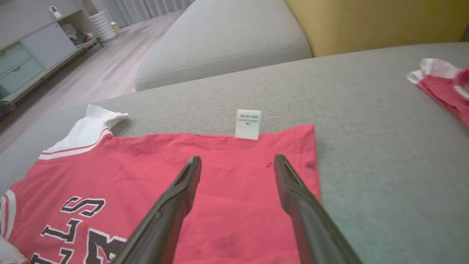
> what depth is the small white label at (248, 125) at
A) 123 millimeters
B) 209 millimeters
C) 354 millimeters
D) 72 millimeters
B
> Give the depth of the yellow cushion at (366, 22) relative to the camera.
A) 196 millimeters
B) 105 millimeters
C) 364 millimeters
D) 676 millimeters
C
> What's the small white label at (248, 125)'s width?
A) 29 millimeters
B) 14 millimeters
C) 60 millimeters
D) 7 millimeters
A
> What is the Euclidean distance between the yellow cushion at (366, 22) and the small white label at (248, 125)?
A) 383 millimeters
B) 546 millimeters
A
